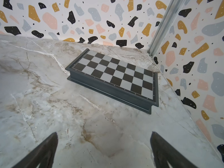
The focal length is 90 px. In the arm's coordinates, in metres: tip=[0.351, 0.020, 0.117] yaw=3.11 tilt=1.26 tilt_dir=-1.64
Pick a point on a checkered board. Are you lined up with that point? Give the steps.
Checkered board: at (114, 73)
Going straight down, the gripper lands at: (96, 157)
Offset right in the image ~ 0.040 m
Offset up in the image ~ 0.176 m
Image right, in the arm's axes = (cos(yaw), sin(yaw)) = (cos(3.11), sin(3.11)) = (-1.000, 0.032)
Image up, in the arm's axes = (-sin(yaw), cos(yaw)) = (-0.032, -1.000)
Move = offset right * image right + offset up * image up = 0.040 * (-1.000, 0.032) + 0.176 * (-0.032, -1.000) = (-0.046, -0.175) m
New position = tip + move = (0.351, 0.020) + (-0.046, -0.175) = (0.305, -0.155) m
Distance to move = sqrt((-0.046)**2 + (-0.175)**2) = 0.181 m
Lined up (within 0.02 m)? 0.181 >= 0.02, so no
